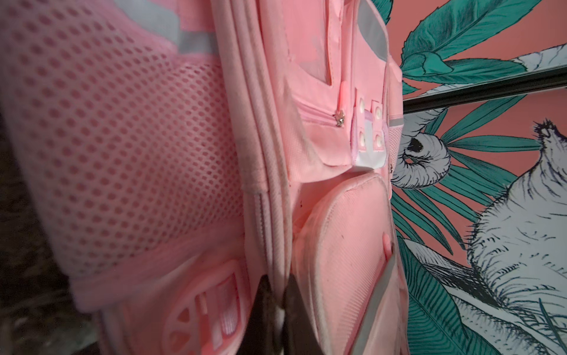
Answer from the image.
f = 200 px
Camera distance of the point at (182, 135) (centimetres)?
7

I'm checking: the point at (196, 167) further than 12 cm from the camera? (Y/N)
N.

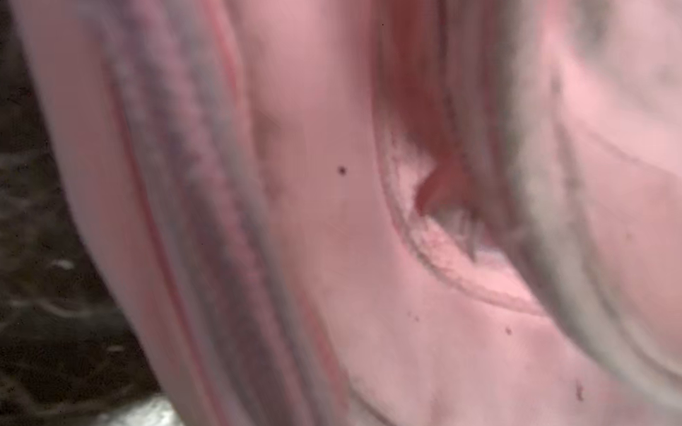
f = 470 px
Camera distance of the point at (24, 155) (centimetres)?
9

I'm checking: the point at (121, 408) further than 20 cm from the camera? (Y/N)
N.

